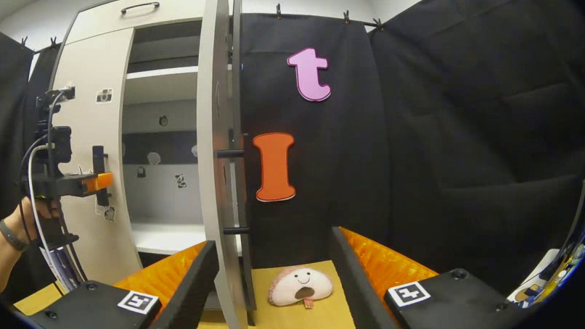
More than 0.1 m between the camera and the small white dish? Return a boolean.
small white dish not found
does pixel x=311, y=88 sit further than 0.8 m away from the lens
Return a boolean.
false
